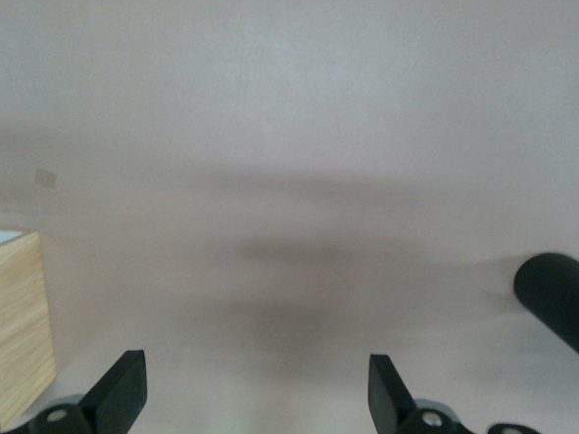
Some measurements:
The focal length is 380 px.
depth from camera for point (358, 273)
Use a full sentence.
The range from the camera to point (358, 273) is 560 millimetres.
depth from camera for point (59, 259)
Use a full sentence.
The range from the camera to point (59, 259) is 566 millimetres.
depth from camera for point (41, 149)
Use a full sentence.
The range from the camera to point (41, 149) is 524 millimetres.
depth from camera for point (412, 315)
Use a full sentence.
The range from the camera to point (412, 315) is 575 millimetres.
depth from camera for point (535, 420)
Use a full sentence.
The range from the camera to point (535, 420) is 618 millimetres.
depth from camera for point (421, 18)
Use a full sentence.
The range from the camera to point (421, 18) is 470 millimetres.
